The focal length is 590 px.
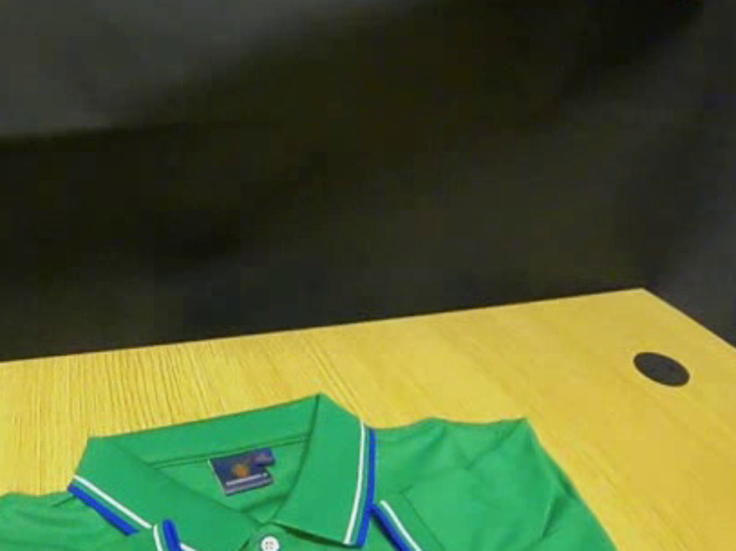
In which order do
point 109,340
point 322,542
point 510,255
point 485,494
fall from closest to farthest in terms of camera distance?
point 322,542 → point 485,494 → point 109,340 → point 510,255

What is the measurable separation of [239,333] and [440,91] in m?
0.261

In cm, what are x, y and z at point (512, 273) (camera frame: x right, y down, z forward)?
(13.6, -0.7, 52.8)

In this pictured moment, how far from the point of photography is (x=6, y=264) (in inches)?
13.11

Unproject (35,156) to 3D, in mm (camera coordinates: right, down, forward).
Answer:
(-198, -93, 315)

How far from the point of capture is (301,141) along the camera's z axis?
1.279 feet

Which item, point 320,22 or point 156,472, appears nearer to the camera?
point 156,472

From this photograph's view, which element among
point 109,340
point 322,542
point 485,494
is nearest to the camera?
point 322,542

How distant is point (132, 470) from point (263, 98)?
0.272 m

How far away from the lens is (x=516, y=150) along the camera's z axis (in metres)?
0.464

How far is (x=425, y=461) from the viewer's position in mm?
300

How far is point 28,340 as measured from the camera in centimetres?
35.8

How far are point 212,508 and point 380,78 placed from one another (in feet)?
1.071

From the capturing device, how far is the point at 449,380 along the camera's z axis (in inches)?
15.54

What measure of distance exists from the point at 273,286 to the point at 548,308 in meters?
0.280

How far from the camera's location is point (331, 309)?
0.460 meters

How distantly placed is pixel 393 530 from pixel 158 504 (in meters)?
0.114

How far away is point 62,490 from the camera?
238mm

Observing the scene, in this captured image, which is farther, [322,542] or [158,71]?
[158,71]

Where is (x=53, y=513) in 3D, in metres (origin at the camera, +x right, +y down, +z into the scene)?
(-0.142, 0.129, 0.220)

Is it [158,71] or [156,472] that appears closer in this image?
[156,472]

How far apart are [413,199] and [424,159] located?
1.40 inches

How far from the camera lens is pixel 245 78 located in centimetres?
35.3
